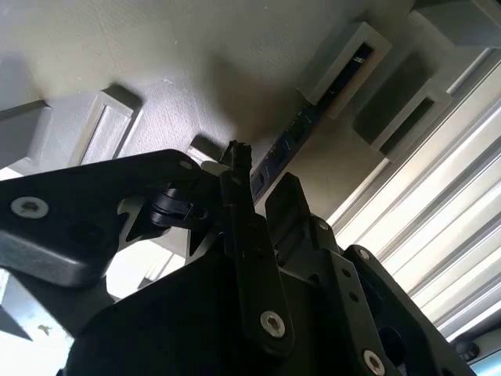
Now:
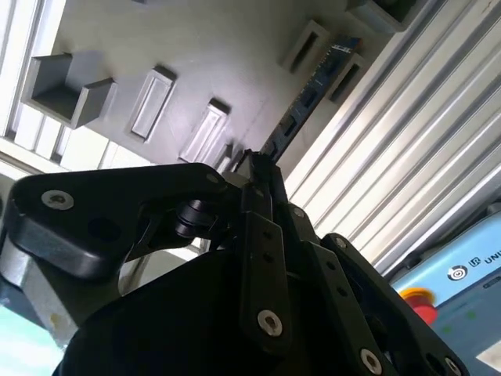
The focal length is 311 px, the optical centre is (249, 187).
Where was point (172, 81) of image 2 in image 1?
[134, 110]
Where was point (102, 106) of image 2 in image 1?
[30, 140]
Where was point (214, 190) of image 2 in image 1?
on the gripper
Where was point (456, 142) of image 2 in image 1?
out of view
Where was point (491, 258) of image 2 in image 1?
out of view
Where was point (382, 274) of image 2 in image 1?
hidden
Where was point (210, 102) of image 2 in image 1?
[195, 142]
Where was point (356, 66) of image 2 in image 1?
[425, 100]
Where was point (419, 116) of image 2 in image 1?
[497, 167]
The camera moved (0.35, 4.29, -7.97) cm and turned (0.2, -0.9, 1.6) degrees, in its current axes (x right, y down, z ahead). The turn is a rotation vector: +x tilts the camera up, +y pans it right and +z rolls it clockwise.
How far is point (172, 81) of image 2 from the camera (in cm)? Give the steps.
Match in image 1: (134, 110)
Lens distortion: small
Without the rotation = (134, 110) rotated by (-0.2, 0.9, -1.6) degrees = (138, 115)
Parallax in x = 138 − 172 = -34 px
Pixels from centre = 138 − 249 = -111 px
Depth = (focal length × move right − pixels from centre × move ahead) / parallax = (311 × 0.35 − (-111) × (-7.97)) / (-34) = (108.85 − 884.67) / (-34) = -775.82 / (-34) = 22.8 cm
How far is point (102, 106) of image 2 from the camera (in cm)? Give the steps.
Match in image 1: (30, 140)
Lens distortion: small
Without the rotation = (30, 140) rotated by (-0.2, 0.9, -1.6) degrees = (36, 148)
Parallax in x = 36 − 102 = -66 px
Pixels from centre = 36 − 249 = -213 px
Depth = (focal length × move right − pixels from centre × move ahead) / parallax = (311 × 0.35 − (-213) × (-7.97)) / (-66) = (108.85 − 1697.61) / (-66) = -1588.76 / (-66) = 24.1 cm
